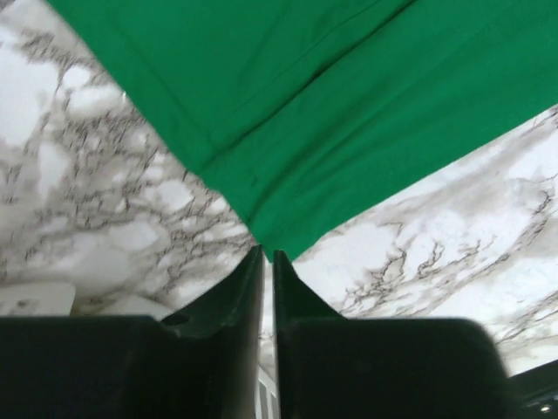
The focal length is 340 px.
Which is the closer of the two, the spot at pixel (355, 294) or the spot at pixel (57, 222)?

The spot at pixel (57, 222)

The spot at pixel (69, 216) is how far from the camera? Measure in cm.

22.3 centimeters

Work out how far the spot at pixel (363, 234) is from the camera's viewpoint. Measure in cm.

24.1 centimeters

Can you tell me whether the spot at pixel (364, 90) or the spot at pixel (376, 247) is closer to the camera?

The spot at pixel (364, 90)

